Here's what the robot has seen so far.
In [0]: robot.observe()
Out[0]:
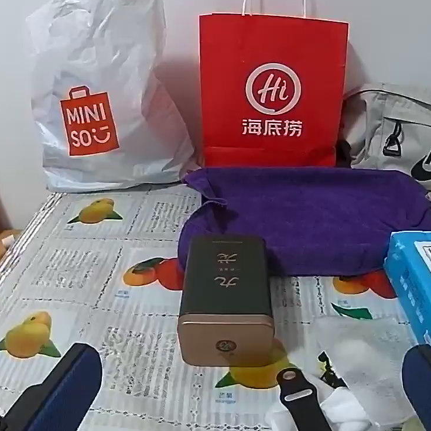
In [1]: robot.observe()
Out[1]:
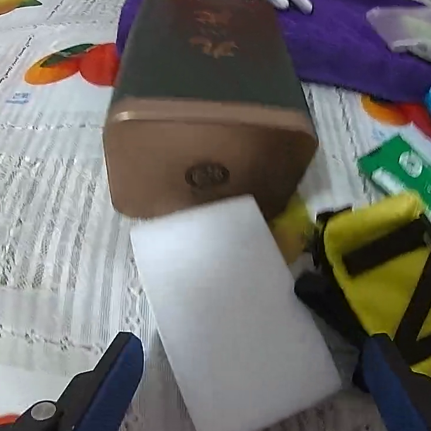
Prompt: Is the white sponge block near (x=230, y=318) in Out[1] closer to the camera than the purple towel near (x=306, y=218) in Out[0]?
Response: Yes.

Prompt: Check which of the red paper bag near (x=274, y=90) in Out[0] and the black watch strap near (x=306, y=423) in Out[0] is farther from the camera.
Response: The red paper bag.

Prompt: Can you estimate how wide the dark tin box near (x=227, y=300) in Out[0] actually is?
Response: 7.7cm.

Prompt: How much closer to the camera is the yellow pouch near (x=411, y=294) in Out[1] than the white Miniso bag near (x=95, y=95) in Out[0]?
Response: 28.2cm.

